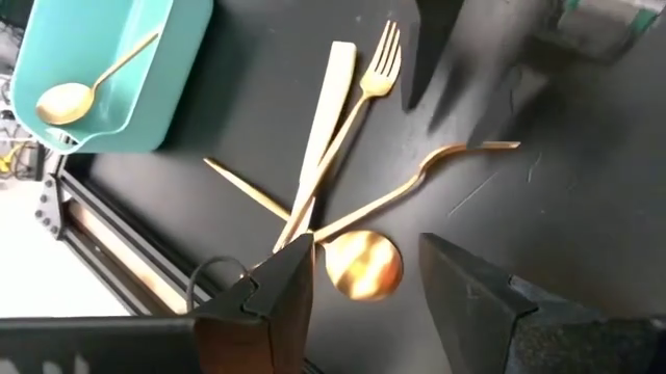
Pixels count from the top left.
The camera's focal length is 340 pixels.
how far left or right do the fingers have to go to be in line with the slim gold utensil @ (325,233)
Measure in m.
Left by 0.019m
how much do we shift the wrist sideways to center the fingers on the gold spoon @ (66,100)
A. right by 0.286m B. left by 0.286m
B
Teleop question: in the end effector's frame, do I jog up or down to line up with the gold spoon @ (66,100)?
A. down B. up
B
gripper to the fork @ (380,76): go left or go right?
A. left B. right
B
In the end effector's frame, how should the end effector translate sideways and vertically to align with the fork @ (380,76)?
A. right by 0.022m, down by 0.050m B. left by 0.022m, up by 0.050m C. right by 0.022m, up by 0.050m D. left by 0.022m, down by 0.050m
C
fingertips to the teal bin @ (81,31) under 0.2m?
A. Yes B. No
B
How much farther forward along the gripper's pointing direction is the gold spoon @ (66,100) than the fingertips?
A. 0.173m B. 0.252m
B
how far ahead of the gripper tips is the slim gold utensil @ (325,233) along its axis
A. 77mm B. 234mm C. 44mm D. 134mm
D
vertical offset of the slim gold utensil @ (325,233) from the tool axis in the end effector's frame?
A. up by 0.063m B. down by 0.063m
B
